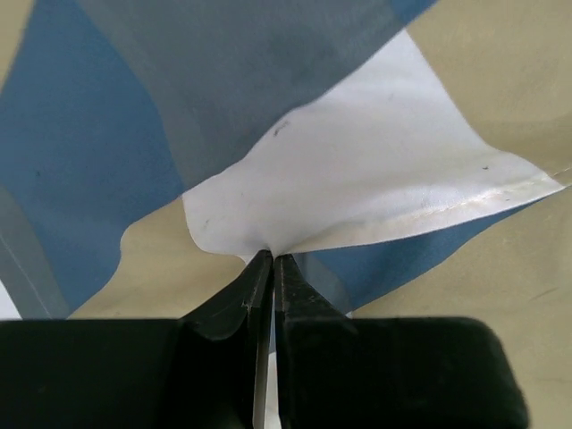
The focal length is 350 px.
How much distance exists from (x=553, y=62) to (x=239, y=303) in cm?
16.6

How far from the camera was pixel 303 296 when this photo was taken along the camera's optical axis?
0.094 meters

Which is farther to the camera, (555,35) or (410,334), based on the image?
(555,35)

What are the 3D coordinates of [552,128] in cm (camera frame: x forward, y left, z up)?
(15.8, -12.0, 4.2)

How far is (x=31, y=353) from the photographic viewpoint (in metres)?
0.032

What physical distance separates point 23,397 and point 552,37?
20.0cm

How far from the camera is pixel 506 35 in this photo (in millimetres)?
151

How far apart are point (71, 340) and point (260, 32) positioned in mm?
184

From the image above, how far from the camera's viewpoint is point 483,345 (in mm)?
32

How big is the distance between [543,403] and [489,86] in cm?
19.0

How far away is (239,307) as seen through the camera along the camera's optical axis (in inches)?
3.39

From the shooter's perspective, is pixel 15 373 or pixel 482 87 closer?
pixel 15 373

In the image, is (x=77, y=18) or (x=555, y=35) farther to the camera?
(x=77, y=18)

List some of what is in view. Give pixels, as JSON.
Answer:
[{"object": "pillowcase", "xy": [90, 134]}]

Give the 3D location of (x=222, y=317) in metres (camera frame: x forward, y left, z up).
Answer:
(0.079, 0.015, -0.022)

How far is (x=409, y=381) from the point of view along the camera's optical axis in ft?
0.100

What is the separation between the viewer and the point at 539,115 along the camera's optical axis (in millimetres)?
158

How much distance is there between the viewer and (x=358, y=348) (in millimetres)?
32
